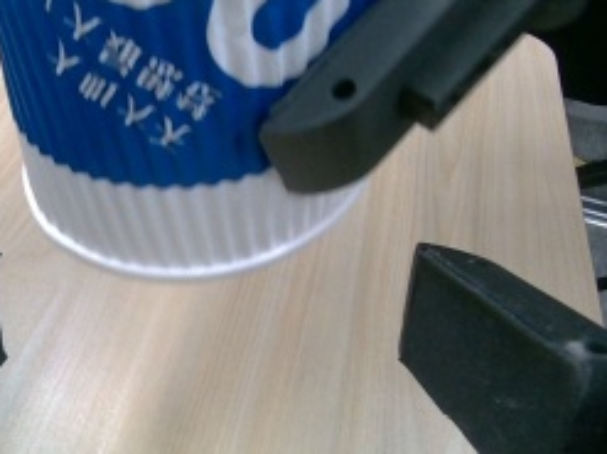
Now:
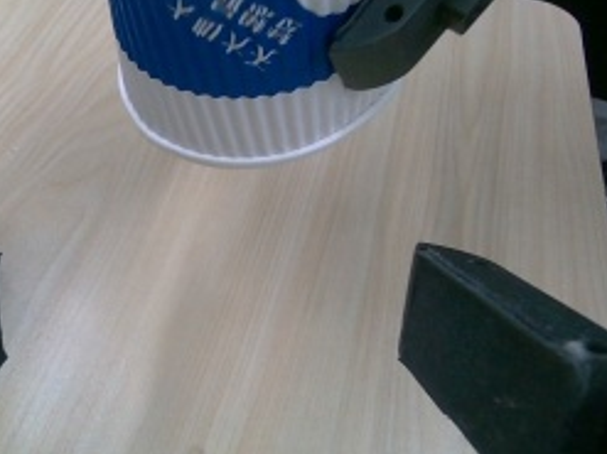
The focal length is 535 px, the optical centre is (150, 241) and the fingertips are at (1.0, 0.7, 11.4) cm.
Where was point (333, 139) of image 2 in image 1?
[279, 253]
